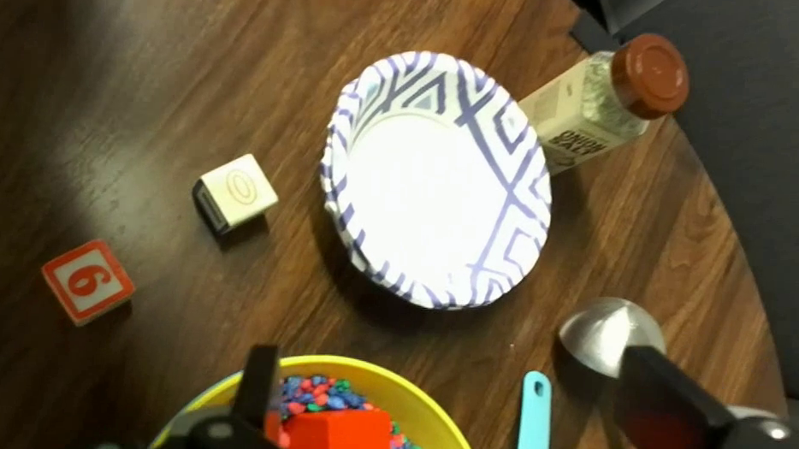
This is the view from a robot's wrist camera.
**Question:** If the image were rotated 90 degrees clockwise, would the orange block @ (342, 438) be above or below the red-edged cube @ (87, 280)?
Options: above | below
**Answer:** below

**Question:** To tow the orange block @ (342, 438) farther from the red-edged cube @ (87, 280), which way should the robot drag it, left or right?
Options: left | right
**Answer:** right

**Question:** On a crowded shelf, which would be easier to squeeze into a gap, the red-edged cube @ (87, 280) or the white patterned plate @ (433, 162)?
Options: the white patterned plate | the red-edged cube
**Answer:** the red-edged cube

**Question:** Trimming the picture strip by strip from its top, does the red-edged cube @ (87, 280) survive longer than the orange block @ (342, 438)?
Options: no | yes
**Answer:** no

